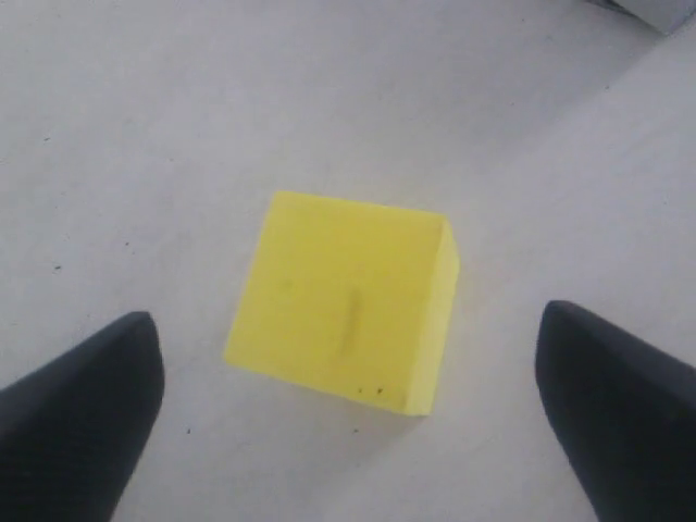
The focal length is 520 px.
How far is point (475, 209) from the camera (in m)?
0.23
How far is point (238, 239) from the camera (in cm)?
25.1
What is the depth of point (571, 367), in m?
0.10
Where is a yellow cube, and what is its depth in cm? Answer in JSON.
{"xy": [344, 312], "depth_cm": 15.8}
